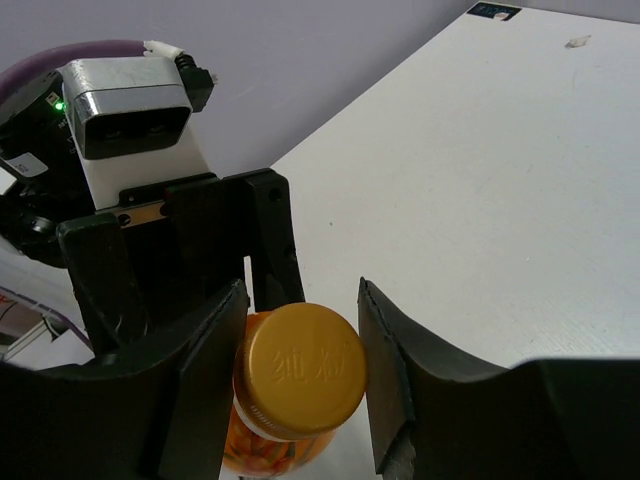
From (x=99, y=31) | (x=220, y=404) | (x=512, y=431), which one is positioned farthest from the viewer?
(x=99, y=31)

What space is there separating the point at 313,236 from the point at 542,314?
328 mm

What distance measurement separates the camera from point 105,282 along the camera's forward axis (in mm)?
162

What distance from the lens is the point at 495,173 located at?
495mm

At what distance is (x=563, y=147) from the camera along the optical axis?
46.7 centimetres

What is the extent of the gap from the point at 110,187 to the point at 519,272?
38.3 cm

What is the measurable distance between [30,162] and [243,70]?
1.848ft

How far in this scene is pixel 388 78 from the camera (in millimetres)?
753

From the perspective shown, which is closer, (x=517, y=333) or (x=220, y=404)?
(x=220, y=404)

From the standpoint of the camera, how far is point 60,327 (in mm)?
780

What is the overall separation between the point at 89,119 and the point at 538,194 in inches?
17.82

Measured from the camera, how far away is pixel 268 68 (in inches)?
28.15

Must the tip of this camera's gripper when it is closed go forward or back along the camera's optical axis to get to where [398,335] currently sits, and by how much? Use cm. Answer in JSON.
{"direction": "back", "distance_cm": 5.8}

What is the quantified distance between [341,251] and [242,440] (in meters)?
0.410

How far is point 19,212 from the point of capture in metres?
0.264

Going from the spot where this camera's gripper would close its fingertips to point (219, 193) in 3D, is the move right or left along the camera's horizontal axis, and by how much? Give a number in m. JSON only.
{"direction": "left", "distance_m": 0.045}

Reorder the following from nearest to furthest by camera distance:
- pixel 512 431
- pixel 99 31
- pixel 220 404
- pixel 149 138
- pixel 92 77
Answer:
1. pixel 512 431
2. pixel 220 404
3. pixel 92 77
4. pixel 149 138
5. pixel 99 31

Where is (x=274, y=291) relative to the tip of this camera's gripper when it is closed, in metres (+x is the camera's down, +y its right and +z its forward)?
(0.007, -0.017, 0.055)

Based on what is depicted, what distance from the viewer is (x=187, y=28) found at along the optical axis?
24.94 inches

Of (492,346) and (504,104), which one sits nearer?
(492,346)

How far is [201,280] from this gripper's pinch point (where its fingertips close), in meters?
0.079

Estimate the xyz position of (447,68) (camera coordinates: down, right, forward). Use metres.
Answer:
(-0.309, 0.221, 0.677)

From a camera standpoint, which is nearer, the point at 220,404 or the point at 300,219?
the point at 220,404

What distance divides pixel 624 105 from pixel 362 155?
13.77 inches

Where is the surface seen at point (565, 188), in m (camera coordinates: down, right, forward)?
(-0.064, 0.275, 0.434)

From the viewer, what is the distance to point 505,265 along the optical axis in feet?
1.374

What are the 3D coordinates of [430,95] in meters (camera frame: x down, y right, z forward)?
(-0.253, 0.185, 0.656)
